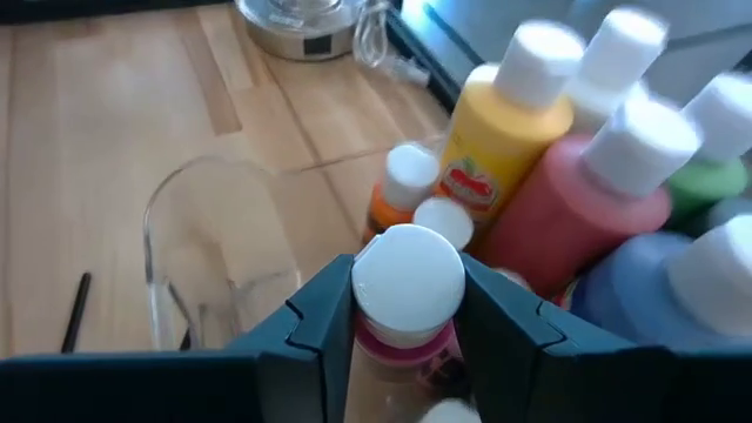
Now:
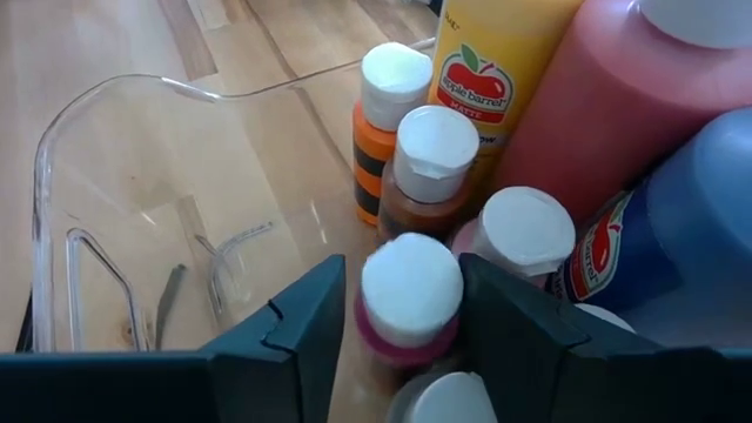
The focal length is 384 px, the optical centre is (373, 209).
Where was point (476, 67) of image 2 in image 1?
[472, 174]
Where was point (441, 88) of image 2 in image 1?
[444, 183]
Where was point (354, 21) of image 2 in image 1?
[362, 94]
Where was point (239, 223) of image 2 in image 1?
[257, 268]
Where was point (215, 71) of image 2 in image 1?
[240, 128]
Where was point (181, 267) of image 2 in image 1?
[201, 306]
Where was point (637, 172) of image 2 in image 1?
[582, 264]
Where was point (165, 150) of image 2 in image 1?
[193, 197]
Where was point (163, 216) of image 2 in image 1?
[190, 257]
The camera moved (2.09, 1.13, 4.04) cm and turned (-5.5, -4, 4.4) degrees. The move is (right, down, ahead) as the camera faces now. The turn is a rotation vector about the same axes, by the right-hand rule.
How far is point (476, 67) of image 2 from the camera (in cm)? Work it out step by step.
Same point in image 1: (472, 174)
Lens distortion: small
Corrected for the turn = (472, 174) rotated by (5.5, 4, -4.4) degrees = (498, 126)
Disparity in y = 126 - 67 = 59 px
Pixels from centre = 126 - 209 = -83 px
Depth = (focal length * move down - pixels from centre * move ahead) / disparity = (384 * 1.13 - (-83) * 4.04) / 59 = (433.92 - (-335.32)) / 59 = 769.24 / 59 = 13.0 cm
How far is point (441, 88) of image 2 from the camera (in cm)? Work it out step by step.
Same point in image 1: (444, 183)
Lens distortion: small
Corrected for the turn = (444, 183) rotated by (5.5, 4, -4.4) degrees = (469, 138)
Disparity in y = 138 - 88 = 50 px
Pixels from centre = 138 - 209 = -71 px
Depth = (focal length * move down - pixels from centre * move ahead) / disparity = (384 * 1.13 - (-71) * 4.04) / 50 = (433.92 - (-286.84)) / 50 = 720.76 / 50 = 14.4 cm
